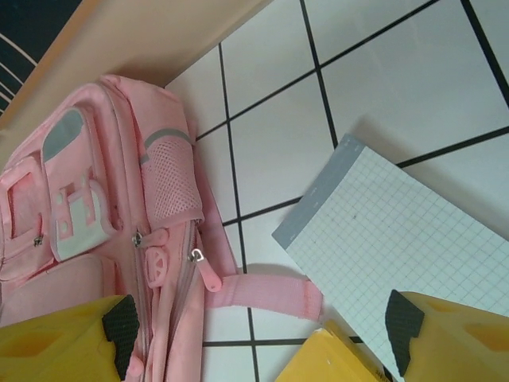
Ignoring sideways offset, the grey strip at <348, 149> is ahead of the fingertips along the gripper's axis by 134 millimetres.
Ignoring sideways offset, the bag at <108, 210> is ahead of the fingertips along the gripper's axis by 199 millimetres.
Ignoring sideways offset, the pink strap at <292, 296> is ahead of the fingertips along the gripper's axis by 105 millimetres.
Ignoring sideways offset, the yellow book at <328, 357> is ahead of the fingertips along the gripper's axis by 60 millimetres.
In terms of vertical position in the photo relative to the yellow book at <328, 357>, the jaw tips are further up.
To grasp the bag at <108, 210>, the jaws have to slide left.
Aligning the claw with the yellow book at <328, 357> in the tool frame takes 43 millimetres right and 104 millimetres down.
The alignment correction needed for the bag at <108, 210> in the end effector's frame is 145 millimetres left and 78 millimetres down.
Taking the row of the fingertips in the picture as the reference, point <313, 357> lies below it.
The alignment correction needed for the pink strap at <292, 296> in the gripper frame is 25 millimetres right and 97 millimetres down.
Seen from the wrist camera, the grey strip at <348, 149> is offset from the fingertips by 61 millimetres right.
